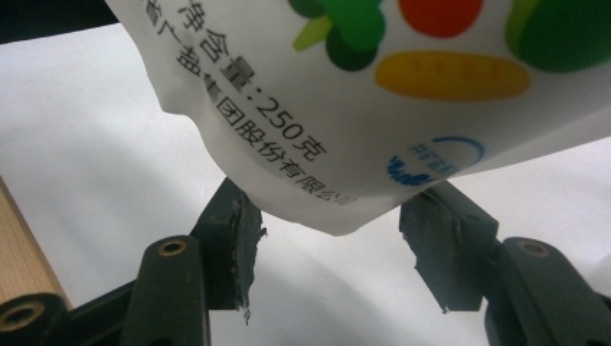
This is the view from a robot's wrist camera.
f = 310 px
<question>Looking at this photo, what's the depth of the point at (190, 216) in cm? Leave out the unit.</question>
<answer>16.0</answer>
<question>Of the two, the point at (434, 257) and the point at (18, 110), which is closest to the camera?</question>
<answer>point at (434, 257)</answer>
<question>The point at (434, 257) from the point at (18, 110), distance in cm? Leave out the unit.</question>
<answer>28.3</answer>
